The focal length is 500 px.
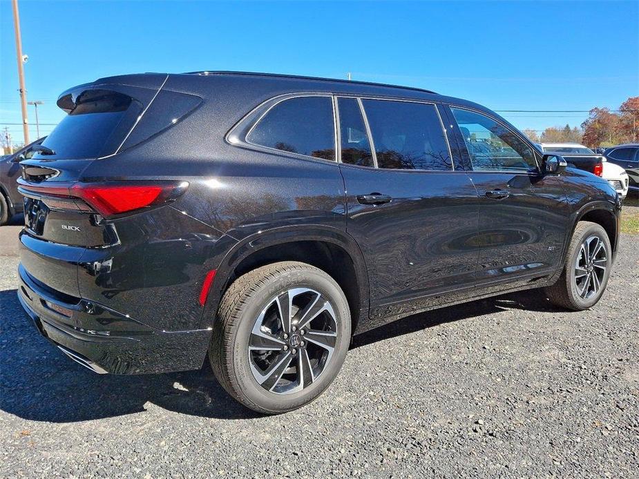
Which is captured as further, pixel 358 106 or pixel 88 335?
pixel 358 106

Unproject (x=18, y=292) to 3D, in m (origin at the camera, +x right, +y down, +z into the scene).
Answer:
(-1.85, 0.32, 3.06)

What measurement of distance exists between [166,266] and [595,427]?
7.78 feet

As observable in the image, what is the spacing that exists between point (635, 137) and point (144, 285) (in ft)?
218

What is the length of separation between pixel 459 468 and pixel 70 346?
6.36 ft

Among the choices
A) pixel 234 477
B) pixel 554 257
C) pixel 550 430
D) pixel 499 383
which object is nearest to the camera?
pixel 234 477

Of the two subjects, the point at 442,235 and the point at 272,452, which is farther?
the point at 442,235

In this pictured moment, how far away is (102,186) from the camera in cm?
224

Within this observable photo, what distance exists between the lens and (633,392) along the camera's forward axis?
3033 mm

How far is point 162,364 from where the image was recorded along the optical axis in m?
2.45

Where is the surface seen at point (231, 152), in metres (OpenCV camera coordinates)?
(-0.45, -0.45, 2.55)

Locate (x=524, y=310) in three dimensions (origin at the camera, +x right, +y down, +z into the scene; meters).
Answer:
(1.91, 0.66, 4.62)

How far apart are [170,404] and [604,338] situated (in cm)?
329

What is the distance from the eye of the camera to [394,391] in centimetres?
303

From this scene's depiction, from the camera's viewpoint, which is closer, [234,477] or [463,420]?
[234,477]

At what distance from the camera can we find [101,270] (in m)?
2.26

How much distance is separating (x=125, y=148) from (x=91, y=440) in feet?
4.77

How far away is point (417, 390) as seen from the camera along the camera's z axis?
305 centimetres

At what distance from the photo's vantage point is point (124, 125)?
2.44 metres

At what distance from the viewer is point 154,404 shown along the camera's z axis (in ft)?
9.34

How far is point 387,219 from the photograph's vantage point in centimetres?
303

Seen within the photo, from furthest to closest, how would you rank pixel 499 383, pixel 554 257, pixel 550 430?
pixel 554 257, pixel 499 383, pixel 550 430

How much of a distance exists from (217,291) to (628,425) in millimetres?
2297
